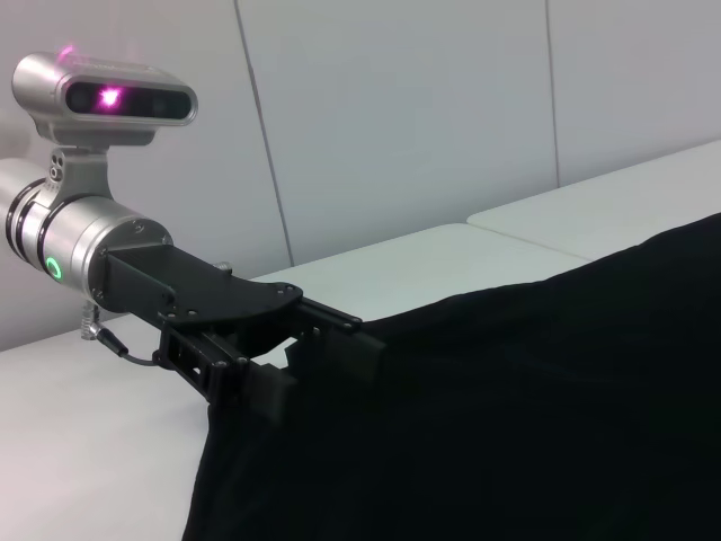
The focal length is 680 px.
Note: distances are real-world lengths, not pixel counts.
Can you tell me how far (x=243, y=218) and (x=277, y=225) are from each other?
0.043 metres

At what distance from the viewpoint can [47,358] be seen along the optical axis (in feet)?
2.070

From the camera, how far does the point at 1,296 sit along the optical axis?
0.691m

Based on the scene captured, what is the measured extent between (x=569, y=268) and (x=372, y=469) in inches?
13.44

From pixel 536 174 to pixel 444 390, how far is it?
1.926 ft

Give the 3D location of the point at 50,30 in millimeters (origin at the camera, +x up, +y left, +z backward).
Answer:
(231, 304, -658)

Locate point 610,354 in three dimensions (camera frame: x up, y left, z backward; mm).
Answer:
(-55, -163, -462)

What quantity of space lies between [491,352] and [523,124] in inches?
20.51

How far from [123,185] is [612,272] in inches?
19.55

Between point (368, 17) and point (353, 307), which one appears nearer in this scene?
point (353, 307)

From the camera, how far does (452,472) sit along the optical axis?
36.2 centimetres

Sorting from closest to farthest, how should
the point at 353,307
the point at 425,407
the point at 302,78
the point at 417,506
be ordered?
the point at 417,506 → the point at 425,407 → the point at 353,307 → the point at 302,78

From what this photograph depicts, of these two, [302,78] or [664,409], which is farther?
[302,78]

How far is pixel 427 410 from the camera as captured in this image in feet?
1.365

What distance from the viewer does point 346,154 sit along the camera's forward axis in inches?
32.67

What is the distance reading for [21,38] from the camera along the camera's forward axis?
2.128 feet

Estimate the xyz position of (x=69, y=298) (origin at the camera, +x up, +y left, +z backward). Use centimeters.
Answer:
(-2.7, 31.2, -71.8)

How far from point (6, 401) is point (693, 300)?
54.3 cm

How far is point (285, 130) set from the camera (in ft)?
2.593

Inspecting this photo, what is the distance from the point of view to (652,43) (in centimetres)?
96.8

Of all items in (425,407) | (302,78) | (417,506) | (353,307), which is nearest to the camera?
(417,506)

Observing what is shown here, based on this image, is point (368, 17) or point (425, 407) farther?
point (368, 17)

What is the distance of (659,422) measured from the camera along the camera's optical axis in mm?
380
